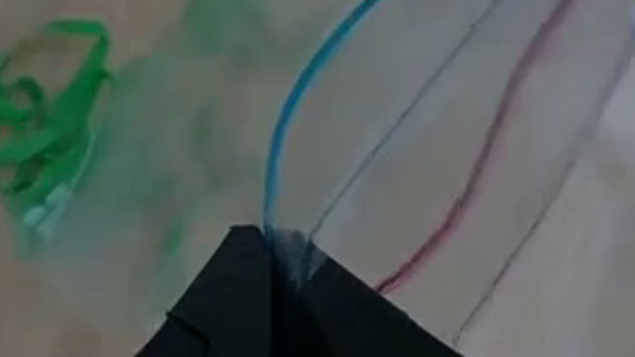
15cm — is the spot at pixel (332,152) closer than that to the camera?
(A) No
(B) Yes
(A)
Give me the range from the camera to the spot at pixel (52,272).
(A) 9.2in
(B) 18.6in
(A)
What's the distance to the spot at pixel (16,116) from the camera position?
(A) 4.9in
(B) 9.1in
(B)
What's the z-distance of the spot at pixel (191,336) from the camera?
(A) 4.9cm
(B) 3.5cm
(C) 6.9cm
(C)
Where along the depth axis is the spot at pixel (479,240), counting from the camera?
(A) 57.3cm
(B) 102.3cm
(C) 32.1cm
(C)
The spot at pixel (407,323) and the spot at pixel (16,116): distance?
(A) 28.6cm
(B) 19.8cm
(B)
